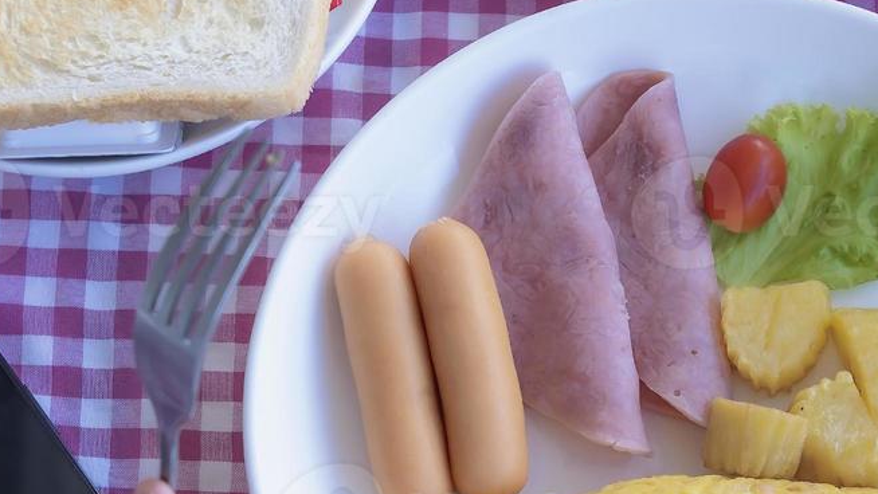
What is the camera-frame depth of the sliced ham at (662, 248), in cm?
69.9
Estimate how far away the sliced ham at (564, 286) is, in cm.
69.0
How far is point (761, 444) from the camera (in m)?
0.69
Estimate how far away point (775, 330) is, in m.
0.69
